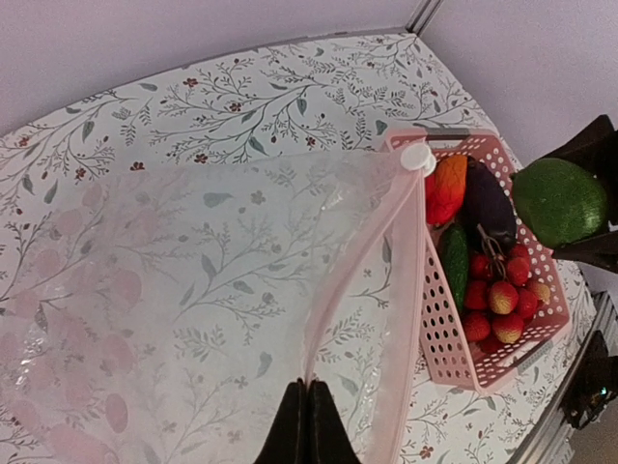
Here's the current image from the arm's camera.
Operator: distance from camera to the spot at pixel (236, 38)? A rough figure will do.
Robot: 43 centimeters
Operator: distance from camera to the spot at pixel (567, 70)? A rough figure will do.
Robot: 41 centimeters
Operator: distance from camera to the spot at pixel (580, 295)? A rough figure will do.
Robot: 47 centimeters
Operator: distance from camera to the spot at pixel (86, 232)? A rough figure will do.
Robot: 29 centimeters
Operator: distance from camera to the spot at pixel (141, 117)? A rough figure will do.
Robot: 36 centimeters
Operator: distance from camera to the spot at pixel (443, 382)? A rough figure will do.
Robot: 31 centimeters
